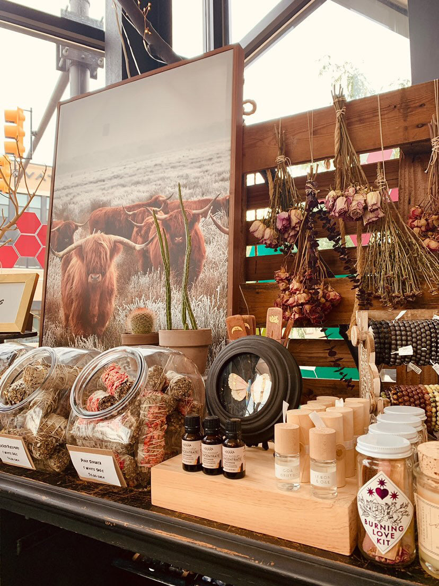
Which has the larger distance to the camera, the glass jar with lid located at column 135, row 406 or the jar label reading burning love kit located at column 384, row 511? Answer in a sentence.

Given the glass jar with lid located at column 135, row 406 and the jar label reading burning love kit located at column 384, row 511, the farther one from the lens is the glass jar with lid.

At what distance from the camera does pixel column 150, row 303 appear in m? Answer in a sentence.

The distance between the lens and pixel column 150, row 303 is 1.32 m.

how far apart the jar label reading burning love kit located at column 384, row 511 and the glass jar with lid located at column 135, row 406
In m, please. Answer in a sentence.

The distance of the jar label reading burning love kit located at column 384, row 511 from the glass jar with lid located at column 135, row 406 is about 0.38 m.

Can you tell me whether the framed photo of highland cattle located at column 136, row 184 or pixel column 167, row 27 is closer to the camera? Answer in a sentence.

Depth-wise, of the framed photo of highland cattle located at column 136, row 184 and pixel column 167, row 27, the nearer is the framed photo of highland cattle located at column 136, row 184.

